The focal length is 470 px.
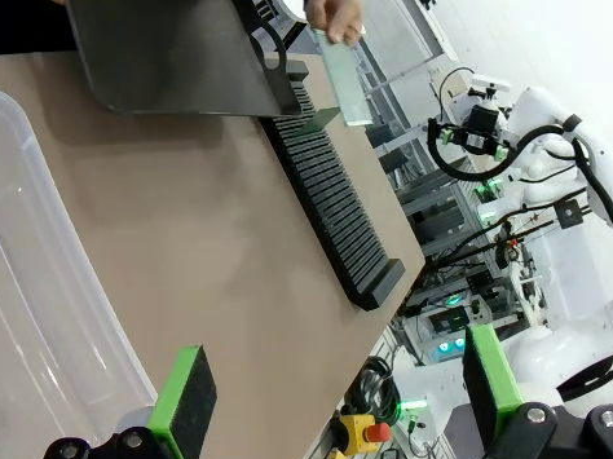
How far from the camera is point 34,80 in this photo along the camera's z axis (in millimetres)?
439

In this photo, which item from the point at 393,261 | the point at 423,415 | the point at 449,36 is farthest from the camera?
the point at 449,36

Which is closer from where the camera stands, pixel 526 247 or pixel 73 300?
pixel 73 300

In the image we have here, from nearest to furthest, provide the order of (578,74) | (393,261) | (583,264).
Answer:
(393,261) < (583,264) < (578,74)

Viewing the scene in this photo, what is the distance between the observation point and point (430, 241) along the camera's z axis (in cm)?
271.1

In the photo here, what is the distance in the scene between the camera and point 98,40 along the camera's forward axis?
471mm

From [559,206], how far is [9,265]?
2.387 m

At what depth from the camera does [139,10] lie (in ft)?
1.802

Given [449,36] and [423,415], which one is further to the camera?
[449,36]

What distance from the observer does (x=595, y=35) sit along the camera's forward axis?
10.642 feet

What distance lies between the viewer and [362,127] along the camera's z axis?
1147 millimetres

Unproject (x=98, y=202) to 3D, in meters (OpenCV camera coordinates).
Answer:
(-0.224, -0.028, 0.472)

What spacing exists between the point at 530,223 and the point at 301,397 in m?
2.370

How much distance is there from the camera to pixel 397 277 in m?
0.913

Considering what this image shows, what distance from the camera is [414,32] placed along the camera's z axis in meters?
3.598

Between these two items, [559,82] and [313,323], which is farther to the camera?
[559,82]

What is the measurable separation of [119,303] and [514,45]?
4.098m

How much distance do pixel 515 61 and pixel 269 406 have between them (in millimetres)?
3986

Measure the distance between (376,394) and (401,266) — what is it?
300mm

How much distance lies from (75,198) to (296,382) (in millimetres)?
377

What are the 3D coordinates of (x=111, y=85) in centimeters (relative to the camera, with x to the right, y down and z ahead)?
(-21.4, -15.5, 46.7)

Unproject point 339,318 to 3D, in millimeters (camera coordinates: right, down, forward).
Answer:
(55, 150, 776)

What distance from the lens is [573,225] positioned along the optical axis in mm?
2155
